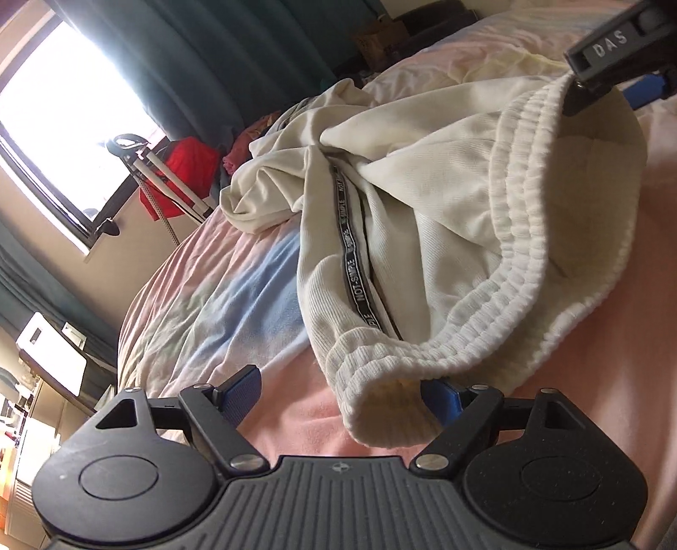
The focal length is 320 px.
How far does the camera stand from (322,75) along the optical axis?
1.462m

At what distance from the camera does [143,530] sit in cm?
3.6

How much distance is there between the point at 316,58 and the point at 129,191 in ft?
4.148

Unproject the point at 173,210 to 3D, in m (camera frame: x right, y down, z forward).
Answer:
(-0.731, -0.369, 1.200)

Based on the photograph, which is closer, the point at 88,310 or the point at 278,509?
the point at 278,509

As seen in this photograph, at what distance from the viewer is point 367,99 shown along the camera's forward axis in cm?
52.1

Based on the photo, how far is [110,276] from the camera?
1.438m

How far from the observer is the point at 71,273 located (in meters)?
1.310

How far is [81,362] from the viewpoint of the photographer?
1042 mm

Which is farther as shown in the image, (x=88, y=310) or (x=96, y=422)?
(x=88, y=310)

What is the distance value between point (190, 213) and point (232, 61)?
3.043 ft

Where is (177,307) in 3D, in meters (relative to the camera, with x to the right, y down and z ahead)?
(-0.251, 0.019, 0.435)

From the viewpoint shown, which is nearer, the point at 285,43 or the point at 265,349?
the point at 265,349

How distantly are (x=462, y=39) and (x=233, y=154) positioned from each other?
1.077 metres

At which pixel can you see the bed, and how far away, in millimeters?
(220,296), 387 millimeters

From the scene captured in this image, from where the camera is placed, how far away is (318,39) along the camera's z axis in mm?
1376

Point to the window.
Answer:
[50,106]

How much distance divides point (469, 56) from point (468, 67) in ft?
0.246

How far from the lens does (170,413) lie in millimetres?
83

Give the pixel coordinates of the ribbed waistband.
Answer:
(465, 351)
